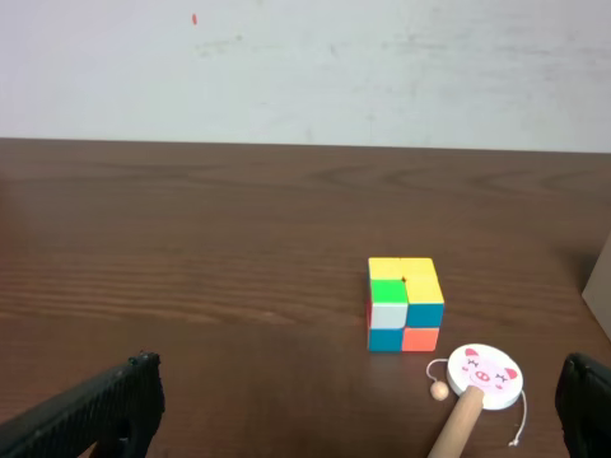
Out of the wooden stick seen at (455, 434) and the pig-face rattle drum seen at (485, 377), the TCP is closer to the wooden stick.
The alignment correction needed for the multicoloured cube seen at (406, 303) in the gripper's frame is 3 cm to the right and 9 cm down.
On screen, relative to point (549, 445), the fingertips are higher.
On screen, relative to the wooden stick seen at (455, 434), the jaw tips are higher.
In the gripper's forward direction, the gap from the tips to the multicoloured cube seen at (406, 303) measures 16 cm.
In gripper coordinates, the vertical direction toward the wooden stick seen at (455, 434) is down.
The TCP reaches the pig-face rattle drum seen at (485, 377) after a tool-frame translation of 9 cm to the right, 14 cm down and 13 cm forward.
